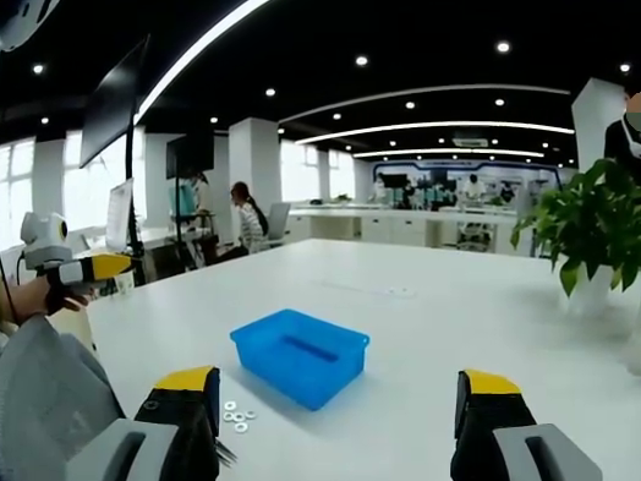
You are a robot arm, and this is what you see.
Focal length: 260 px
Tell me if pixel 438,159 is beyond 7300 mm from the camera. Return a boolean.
false
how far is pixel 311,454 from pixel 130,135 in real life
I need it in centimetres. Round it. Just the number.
113
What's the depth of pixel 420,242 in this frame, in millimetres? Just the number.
2627
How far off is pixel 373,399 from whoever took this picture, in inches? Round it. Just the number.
11
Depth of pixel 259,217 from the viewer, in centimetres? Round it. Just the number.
226
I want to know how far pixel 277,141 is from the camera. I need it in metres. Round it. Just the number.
4.29
